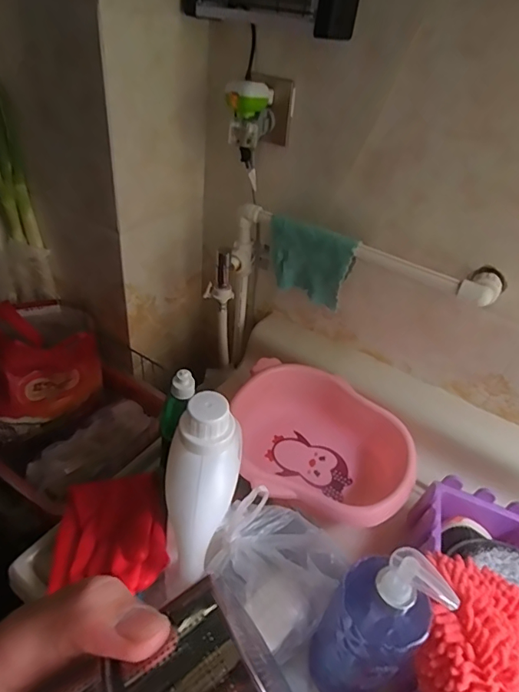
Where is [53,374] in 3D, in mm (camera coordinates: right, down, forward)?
(-324, 44, 727)

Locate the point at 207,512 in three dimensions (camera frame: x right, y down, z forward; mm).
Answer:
(-55, 177, 492)

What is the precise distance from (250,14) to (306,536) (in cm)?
69.9

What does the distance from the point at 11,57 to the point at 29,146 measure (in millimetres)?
132

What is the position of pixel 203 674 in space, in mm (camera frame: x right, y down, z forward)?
(-18, 106, 149)

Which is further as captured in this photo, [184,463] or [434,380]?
[434,380]

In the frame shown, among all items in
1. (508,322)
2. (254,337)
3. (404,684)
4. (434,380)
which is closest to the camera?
(404,684)

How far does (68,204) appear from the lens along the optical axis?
82.8 cm

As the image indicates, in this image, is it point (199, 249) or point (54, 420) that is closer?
point (54, 420)

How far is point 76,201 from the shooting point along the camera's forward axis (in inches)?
32.58

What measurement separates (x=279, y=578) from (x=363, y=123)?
1.951ft

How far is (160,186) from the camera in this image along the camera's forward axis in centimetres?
75.3

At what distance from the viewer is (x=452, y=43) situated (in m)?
0.54

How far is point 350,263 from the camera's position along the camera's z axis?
0.71 meters

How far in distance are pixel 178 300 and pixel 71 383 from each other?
0.939 feet

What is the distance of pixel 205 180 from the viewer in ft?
2.86

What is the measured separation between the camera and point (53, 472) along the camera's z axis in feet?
2.19

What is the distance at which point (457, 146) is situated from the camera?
60.0cm

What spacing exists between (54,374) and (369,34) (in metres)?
0.65

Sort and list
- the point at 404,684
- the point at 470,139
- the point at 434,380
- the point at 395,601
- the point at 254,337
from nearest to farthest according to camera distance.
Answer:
the point at 395,601 < the point at 404,684 < the point at 470,139 < the point at 434,380 < the point at 254,337

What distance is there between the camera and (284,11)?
2.032 ft

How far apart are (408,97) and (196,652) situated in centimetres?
64.8

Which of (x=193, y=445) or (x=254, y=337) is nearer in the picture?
(x=193, y=445)
